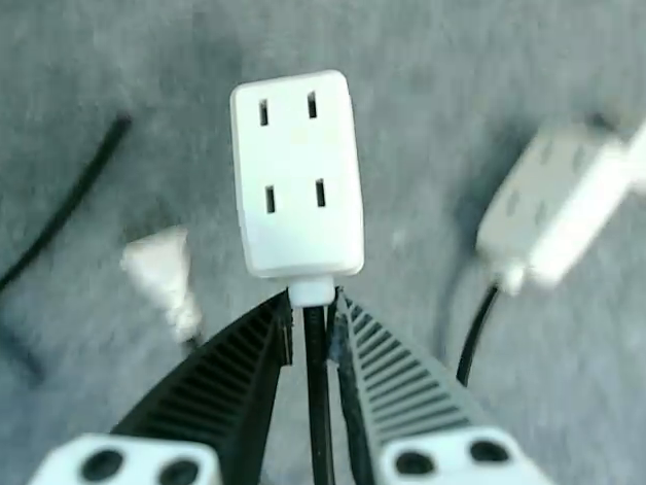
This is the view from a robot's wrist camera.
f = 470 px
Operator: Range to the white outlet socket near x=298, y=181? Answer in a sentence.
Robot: From the viewpoint of this photo, the white outlet socket near x=298, y=181 is 0.111 m away.
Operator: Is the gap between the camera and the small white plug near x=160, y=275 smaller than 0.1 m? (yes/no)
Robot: no
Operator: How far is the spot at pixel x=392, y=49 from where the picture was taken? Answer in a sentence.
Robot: In this image, the depth of the spot at pixel x=392, y=49 is roughly 0.166 m.
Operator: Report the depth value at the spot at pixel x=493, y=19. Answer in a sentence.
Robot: The estimated depth of the spot at pixel x=493, y=19 from the camera is 0.160 m.
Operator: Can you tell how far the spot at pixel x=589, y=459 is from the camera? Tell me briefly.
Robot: The depth of the spot at pixel x=589, y=459 is 0.172 m.
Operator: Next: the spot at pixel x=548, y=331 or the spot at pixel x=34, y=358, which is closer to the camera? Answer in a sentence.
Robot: Checking the spot at pixel x=548, y=331 against the spot at pixel x=34, y=358, the one with less depth is the spot at pixel x=548, y=331.
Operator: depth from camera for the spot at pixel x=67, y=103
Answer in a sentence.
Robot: The spot at pixel x=67, y=103 appears at a camera distance of 0.188 m.
